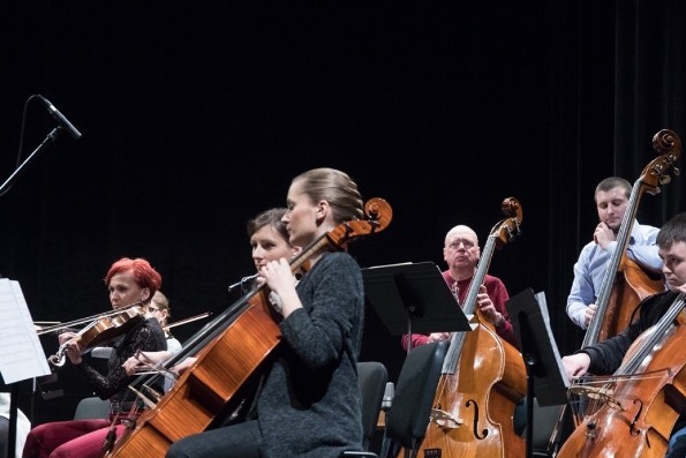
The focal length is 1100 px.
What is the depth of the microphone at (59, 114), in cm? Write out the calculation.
Edge pixels: (38, 95), (80, 137)
Physical span across the view: about 19.9 cm
Span in pixels = sqrt((80 - 38)^2 + (137 - 95)^2) = 59 px
Distance = focal length * physical span / span in pixels = 1100 * 19.9 / 59 = 371.0 cm
